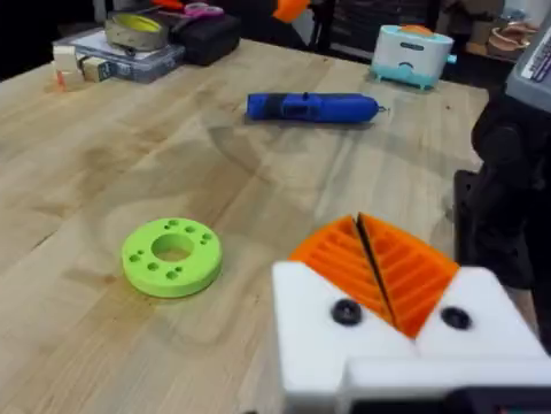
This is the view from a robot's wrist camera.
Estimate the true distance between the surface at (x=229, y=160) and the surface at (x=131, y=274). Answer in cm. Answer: ~23.5 centimeters.
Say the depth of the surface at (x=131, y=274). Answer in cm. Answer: ~34.4 centimeters.
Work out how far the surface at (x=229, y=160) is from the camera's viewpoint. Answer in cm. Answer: ~53.9 centimeters.
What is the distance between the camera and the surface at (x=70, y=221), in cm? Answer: ~41.1 centimeters.
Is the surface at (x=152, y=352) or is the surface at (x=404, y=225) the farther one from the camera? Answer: The surface at (x=404, y=225).
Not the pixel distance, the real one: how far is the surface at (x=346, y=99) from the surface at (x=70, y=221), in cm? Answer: ~42.4 centimeters.
